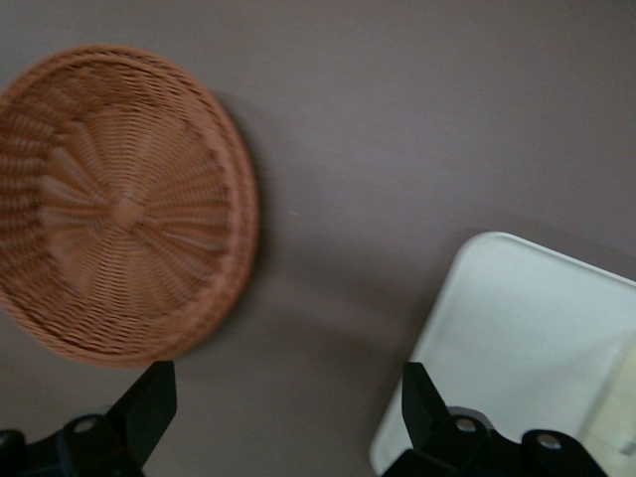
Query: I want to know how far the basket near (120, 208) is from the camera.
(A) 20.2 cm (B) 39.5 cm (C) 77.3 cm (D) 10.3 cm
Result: B
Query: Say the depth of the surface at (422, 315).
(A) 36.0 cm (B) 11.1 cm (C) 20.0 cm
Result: A
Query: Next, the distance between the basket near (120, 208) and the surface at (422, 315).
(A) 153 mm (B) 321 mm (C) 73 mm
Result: B
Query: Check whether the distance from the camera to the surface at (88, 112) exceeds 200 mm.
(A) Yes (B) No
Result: A
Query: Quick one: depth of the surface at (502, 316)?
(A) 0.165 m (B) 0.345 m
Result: B
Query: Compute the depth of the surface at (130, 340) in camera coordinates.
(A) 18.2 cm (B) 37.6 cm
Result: B
